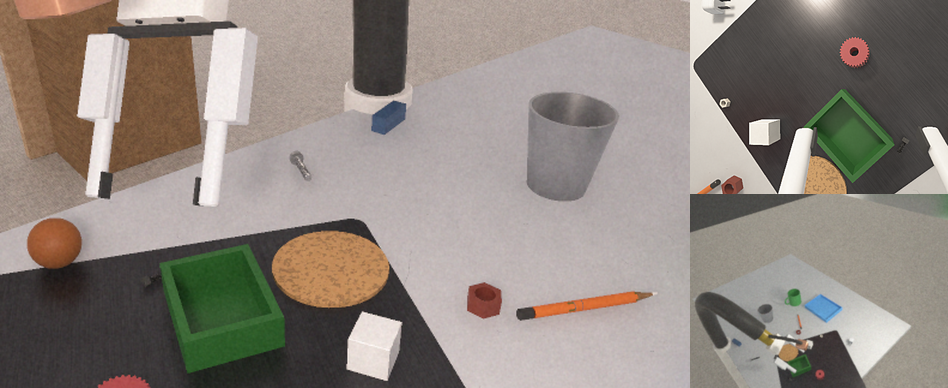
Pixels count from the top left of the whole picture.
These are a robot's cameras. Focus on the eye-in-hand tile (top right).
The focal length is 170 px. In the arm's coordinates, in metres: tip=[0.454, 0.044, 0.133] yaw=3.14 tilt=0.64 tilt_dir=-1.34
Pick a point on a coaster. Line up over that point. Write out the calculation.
Coaster: pixel (824, 177)
Spot straight below the gripper: (870, 111)
Error right in the picture ≈ -0.068 m
Error up in the picture ≈ -0.095 m
Picture right, in the arm's axes = (cos(yaw), sin(yaw)) = (cos(3.14), sin(3.14)) = (-1.000, 0.002)
Picture up, in the arm's axes = (-sin(yaw), cos(yaw)) = (-0.002, -1.000)
Move = error right × picture right + error up × picture up = -0.068 × (-1.000, 0.002) + (-0.095) × (-0.002, -1.000) = (0.068, 0.095) m
New position = tip + move = (0.454, 0.044) + (0.068, 0.095) = (0.522, 0.139) m
Length of the move = √(0.068² + 0.095²) = 0.117 m
Lined up before the move (within 0.02 m)? 0.117 ≥ 0.02, so no
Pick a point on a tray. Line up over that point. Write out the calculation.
Tray: pixel (849, 135)
Spot straight below the gripper: (870, 111)
Error right in the picture ≈ -0.030 m
Error up in the picture ≈ -0.033 m
Picture right, in the arm's axes = (cos(yaw), sin(yaw)) = (cos(3.14), sin(3.14)) = (-1.000, 0.002)
Picture up, in the arm's axes = (-sin(yaw), cos(yaw)) = (-0.002, -1.000)
Move = error right × picture right + error up × picture up = -0.030 × (-1.000, 0.002) + (-0.033) × (-0.002, -1.000) = (0.030, 0.033) m
New position = tip + move = (0.454, 0.044) + (0.030, 0.033) = (0.484, 0.077) m
Length of the move = √(0.030² + 0.033²) = 0.045 m
Lined up before the move (within 0.02 m)? 0.045 ≥ 0.02, so no
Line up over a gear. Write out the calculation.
Gear: pixel (852, 48)
Spot straight below the gripper: (870, 111)
Error right in the picture ≈ -0.023 m
Error up in the picture ≈ 0.088 m
Picture right, in the arm's axes = (cos(yaw), sin(yaw)) = (cos(3.14), sin(3.14)) = (-1.000, 0.002)
Picture up, in the arm's axes = (-sin(yaw), cos(yaw)) = (-0.002, -1.000)
Move = error right × picture right + error up × picture up = -0.023 × (-1.000, 0.002) + 0.088 × (-0.002, -1.000) = (0.023, -0.088) m
New position = tip + move = (0.454, 0.044) + (0.023, -0.088) = (0.477, -0.044) m
Length of the move = √(0.023² + (-0.088)²) = 0.091 m
Lined up before the move (within 0.02 m)? 0.091 ≥ 0.02, so no
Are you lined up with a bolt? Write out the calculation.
Bolt: pixel (903, 144)
Spot straight below the gripper: (870, 111)
Error right in the picture ≈ 0.042 m
Error up in the picture ≈ -0.043 m
Picture right, in the arm's axes = (cos(yaw), sin(yaw)) = (cos(3.14), sin(3.14)) = (-1.000, 0.002)
Picture up, in the arm's axes = (-sin(yaw), cos(yaw)) = (-0.002, -1.000)
Move = error right × picture right + error up × picture up = 0.042 × (-1.000, 0.002) + (-0.043) × (-0.002, -1.000) = (-0.042, 0.043) m
New position = tip + move = (0.454, 0.044) + (-0.042, 0.043) = (0.412, 0.087) m
Length of the move = √((-0.042)² + 0.043²) = 0.060 m
Lined up (within 0.02 m)? 0.060 ≥ 0.02, so no
